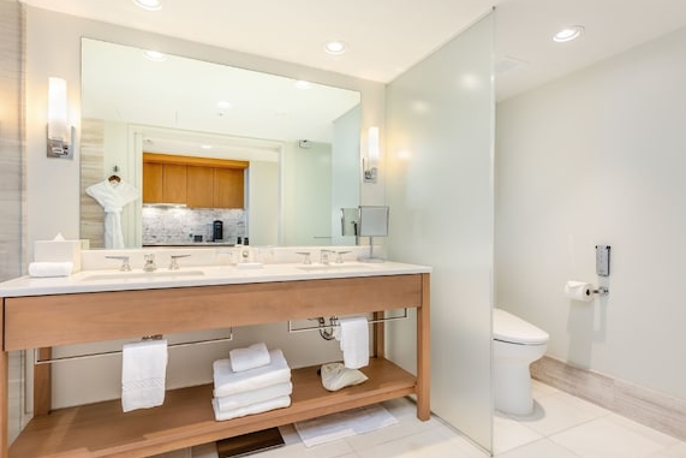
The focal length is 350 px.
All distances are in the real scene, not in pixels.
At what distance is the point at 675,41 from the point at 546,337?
1.72 meters

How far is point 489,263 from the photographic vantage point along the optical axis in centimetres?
171

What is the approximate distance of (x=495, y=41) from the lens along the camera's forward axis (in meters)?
1.81

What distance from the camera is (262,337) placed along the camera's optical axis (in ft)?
7.05

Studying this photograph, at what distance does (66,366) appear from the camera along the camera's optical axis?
70.5 inches

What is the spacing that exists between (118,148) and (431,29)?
1783 mm

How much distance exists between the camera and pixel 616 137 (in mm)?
2063

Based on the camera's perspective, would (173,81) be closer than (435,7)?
No

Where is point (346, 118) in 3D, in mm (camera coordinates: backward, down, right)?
(-2461, -769, 28)

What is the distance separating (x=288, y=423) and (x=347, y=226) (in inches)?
47.8

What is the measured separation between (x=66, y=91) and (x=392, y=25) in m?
1.66

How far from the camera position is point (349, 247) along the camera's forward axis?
2452mm

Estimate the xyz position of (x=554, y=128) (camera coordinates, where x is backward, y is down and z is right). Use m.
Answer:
(-2.44, -0.71, 1.49)

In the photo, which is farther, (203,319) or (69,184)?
(69,184)

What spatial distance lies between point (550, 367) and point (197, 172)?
2.67 metres

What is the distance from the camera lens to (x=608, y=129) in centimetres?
211

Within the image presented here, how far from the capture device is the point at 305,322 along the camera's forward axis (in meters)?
2.26

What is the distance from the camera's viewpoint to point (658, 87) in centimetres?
188

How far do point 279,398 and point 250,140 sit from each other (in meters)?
1.48

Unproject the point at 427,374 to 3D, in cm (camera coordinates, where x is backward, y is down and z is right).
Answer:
(-194, 81, 47)

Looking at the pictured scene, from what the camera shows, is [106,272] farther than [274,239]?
No
